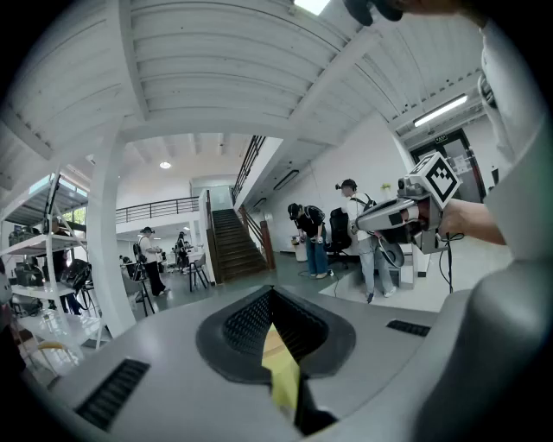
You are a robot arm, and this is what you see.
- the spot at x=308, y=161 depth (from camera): 3.21 metres
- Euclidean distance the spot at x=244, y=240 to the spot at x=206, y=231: 1.77 metres
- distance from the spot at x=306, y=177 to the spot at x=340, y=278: 2.67 metres
